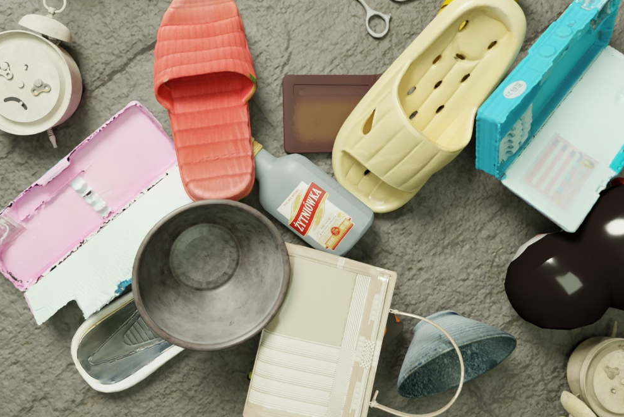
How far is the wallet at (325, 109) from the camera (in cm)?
64.7
